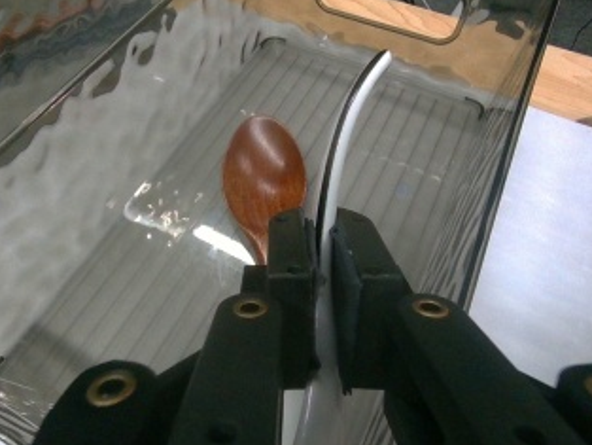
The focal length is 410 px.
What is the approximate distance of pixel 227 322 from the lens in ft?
0.219

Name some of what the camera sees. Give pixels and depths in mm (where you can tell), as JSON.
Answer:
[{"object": "white utensil", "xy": [333, 163]}, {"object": "wooden spoon", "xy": [263, 175], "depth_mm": 199}]

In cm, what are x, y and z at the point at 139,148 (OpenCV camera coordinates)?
(-7.8, -3.7, 20.1)

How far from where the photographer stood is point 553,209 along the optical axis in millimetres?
216

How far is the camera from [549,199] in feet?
0.717

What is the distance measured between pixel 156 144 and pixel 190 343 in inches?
4.10

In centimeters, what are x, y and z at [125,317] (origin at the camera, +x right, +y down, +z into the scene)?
(-7.6, 4.2, 18.0)

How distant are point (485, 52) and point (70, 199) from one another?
0.720 feet

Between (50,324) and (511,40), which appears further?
(511,40)

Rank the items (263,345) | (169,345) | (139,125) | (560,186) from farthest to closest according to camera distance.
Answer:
(560,186)
(139,125)
(169,345)
(263,345)

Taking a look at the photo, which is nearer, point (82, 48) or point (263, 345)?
point (263, 345)

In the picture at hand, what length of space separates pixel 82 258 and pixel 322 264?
0.144 m

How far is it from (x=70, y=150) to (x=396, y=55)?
0.192m

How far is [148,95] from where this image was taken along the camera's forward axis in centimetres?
19.2

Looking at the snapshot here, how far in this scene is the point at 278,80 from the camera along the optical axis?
25.7cm

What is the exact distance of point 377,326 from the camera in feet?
0.251

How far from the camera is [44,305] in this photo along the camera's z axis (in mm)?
179

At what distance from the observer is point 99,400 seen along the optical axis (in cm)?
5.2
